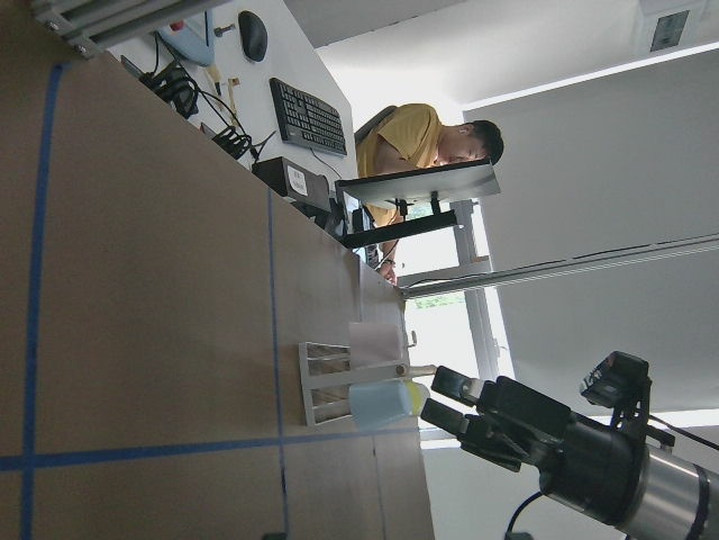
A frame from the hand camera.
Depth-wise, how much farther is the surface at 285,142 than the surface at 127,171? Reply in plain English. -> Taking the surface at 127,171 as the reference, the surface at 285,142 is farther away by 0.506 metres.
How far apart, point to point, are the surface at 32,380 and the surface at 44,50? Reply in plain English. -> Going straight from the surface at 32,380 to the surface at 44,50 covers 0.290 metres.
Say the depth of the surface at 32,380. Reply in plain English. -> The camera sees the surface at 32,380 at a depth of 0.372 metres.
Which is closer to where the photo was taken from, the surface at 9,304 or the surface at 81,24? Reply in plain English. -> Between the surface at 81,24 and the surface at 9,304, the nearer to the camera turns out to be the surface at 9,304.
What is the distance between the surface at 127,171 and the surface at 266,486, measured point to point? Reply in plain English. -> A straight line from the surface at 127,171 to the surface at 266,486 would be 0.352 metres long.
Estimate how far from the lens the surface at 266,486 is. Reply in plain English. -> The camera is separated from the surface at 266,486 by 0.548 metres.
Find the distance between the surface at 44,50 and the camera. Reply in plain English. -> The z-distance from the camera to the surface at 44,50 is 0.458 metres.
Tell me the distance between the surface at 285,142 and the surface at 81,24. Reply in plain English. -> The direct distance between the surface at 285,142 and the surface at 81,24 works out to 0.598 metres.
